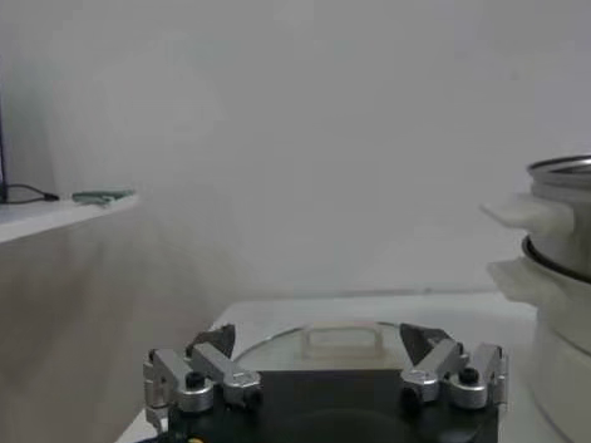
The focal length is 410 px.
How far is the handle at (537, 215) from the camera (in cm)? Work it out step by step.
Actual span ≈ 7.0 cm
Endpoints: (489, 204), (574, 225)
Span in the image = √((574 - 489)² + (225 - 204)²) = 88 px
Distance = focal length · actual span / span in the image = 410 · 7.0 / 88 = 32.6 cm
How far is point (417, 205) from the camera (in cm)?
66.2
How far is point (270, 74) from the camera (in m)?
0.657
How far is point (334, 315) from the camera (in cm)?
63.3
